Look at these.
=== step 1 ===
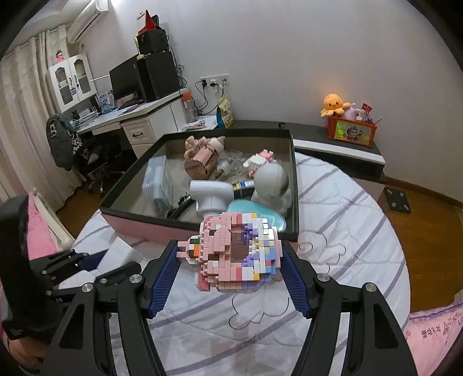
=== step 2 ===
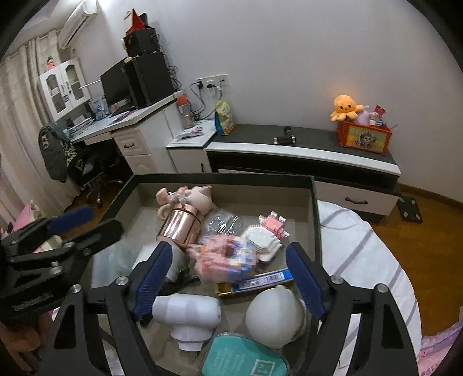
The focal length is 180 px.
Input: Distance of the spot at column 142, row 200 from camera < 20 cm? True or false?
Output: false
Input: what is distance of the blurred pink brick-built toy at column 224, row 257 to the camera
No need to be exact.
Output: 16 cm
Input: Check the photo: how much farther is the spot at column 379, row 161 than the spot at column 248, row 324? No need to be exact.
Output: 59 cm
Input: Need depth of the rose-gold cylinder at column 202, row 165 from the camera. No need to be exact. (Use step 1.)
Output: 29 cm
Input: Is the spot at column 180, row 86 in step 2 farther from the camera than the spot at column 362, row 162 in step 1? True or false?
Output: true
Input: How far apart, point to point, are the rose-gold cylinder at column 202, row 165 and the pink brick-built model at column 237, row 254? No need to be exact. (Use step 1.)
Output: 21 cm
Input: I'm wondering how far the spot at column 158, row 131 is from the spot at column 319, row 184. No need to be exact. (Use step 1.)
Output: 113 cm
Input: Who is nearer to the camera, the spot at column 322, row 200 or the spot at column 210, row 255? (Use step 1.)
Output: the spot at column 210, row 255
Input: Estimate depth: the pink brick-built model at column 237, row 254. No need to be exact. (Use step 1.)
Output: 11 cm
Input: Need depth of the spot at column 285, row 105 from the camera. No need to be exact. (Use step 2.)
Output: 101 cm
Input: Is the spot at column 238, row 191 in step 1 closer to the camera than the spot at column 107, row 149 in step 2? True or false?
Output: true
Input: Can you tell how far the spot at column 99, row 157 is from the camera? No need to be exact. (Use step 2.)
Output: 140 cm
